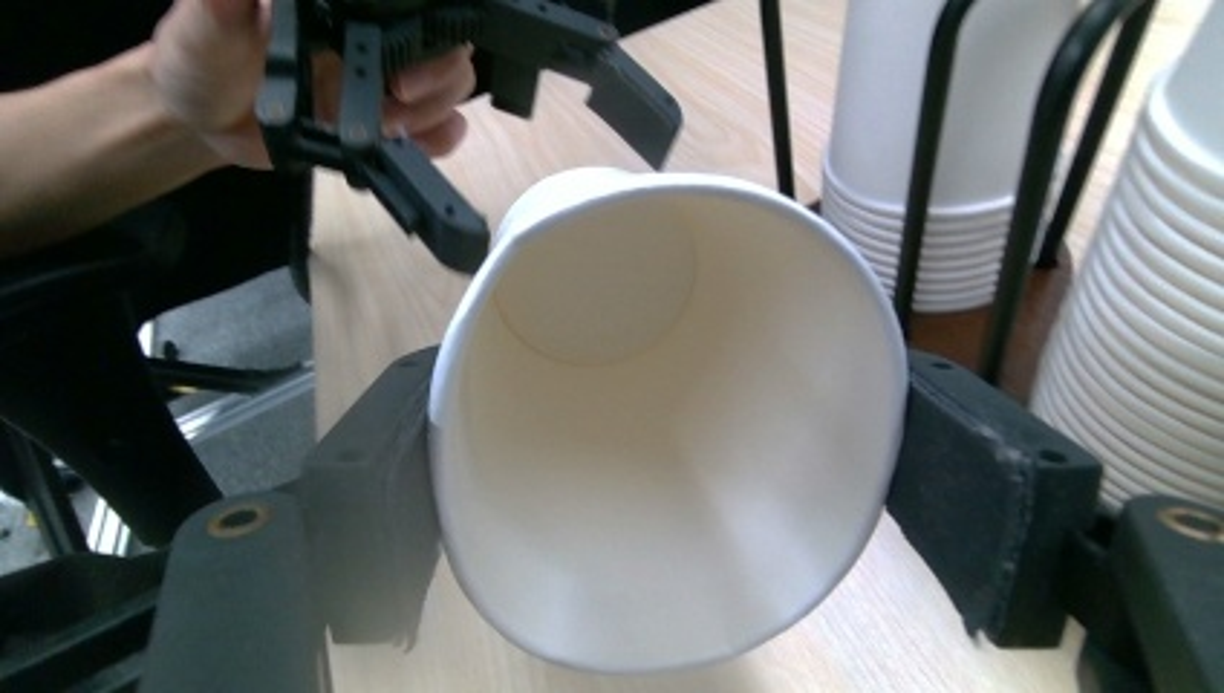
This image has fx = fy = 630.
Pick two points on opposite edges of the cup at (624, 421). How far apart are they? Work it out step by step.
Physical size ≈ 6.3 cm
Edges: (431, 421), (902, 421)
Apparent size = 902 − 431 = 471 px
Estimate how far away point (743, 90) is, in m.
0.396
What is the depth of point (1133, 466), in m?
0.147
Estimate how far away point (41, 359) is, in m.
0.356
